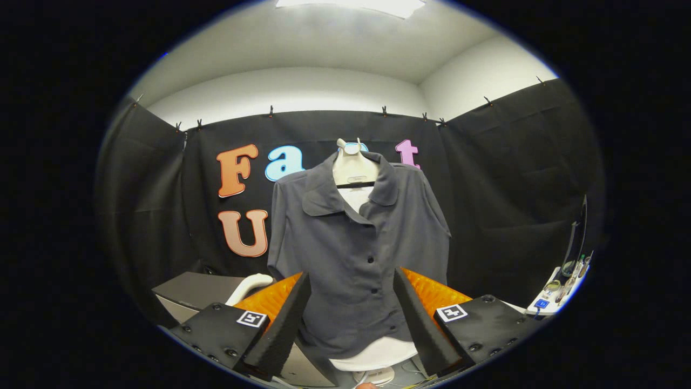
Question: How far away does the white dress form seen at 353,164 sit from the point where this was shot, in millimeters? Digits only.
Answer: 438

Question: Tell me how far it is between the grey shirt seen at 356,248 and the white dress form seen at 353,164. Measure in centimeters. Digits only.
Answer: 23.6

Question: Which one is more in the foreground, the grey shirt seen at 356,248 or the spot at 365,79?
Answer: grey shirt seen at 356,248

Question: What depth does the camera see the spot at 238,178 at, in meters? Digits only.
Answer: 0.908

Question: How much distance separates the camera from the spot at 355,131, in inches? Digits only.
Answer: 45.2

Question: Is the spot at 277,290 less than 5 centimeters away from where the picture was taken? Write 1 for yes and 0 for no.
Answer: 0

